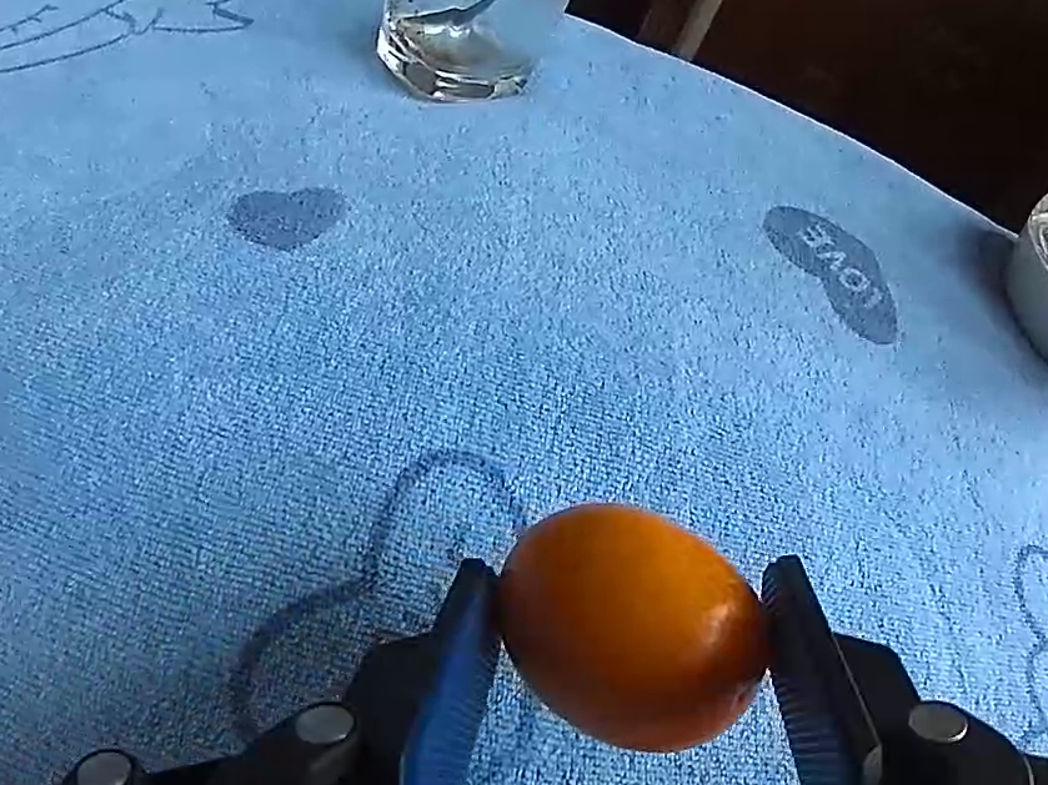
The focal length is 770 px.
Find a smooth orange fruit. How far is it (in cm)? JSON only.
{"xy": [627, 624], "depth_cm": 10.1}
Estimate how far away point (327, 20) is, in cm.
28.5
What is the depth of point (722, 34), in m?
1.634
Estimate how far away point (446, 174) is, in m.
0.241
